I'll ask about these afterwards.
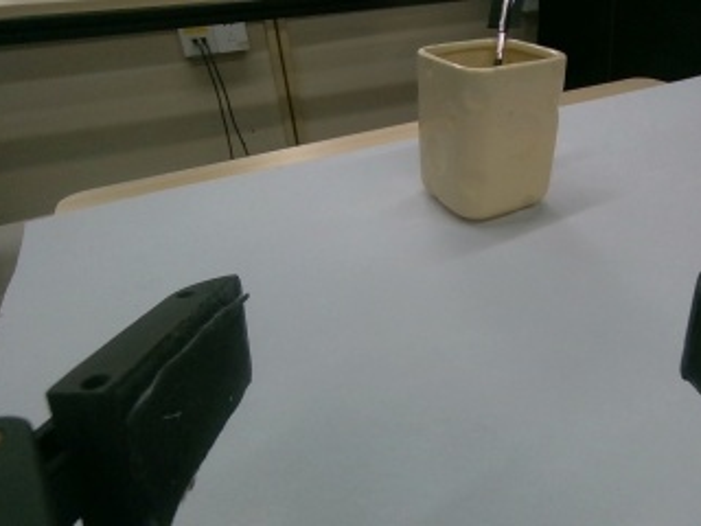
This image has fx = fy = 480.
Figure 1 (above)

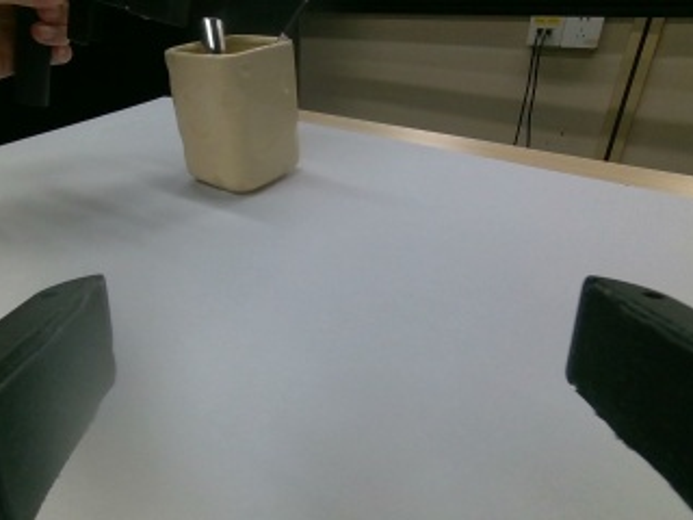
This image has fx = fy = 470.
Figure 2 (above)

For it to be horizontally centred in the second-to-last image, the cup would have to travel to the left.
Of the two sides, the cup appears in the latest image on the left.
